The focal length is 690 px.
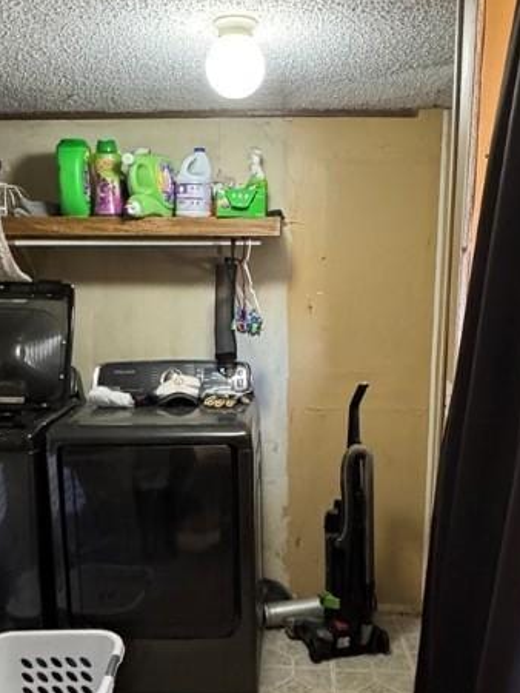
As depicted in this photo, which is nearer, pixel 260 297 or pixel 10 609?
pixel 10 609

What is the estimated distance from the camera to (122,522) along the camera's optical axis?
2.24 metres

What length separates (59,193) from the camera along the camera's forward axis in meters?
2.90

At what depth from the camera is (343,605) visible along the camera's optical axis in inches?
104

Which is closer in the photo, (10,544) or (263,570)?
(10,544)

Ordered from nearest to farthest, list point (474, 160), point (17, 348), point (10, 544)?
point (474, 160) < point (10, 544) < point (17, 348)

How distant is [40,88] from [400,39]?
1.24 meters

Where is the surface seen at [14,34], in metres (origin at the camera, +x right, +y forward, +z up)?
(-0.68, 2.01, 0.85)

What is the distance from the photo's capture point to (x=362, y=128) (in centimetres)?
293

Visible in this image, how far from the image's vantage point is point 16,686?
2.11m

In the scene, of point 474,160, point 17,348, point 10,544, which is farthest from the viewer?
point 17,348

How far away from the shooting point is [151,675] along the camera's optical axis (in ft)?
7.41

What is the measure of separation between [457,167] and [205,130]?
5.68ft

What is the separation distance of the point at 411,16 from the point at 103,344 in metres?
1.72

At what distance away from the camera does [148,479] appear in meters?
2.24

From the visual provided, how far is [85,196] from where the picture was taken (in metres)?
2.67

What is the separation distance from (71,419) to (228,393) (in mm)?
614

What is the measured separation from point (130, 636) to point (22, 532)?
0.51 m

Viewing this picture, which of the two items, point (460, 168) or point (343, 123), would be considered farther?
point (343, 123)

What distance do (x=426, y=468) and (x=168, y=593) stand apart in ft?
4.23

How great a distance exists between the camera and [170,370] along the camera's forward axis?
2783mm

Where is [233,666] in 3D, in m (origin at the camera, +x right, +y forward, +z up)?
(-0.09, 2.26, -1.10)

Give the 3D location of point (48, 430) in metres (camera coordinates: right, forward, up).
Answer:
(-0.70, 2.26, -0.28)
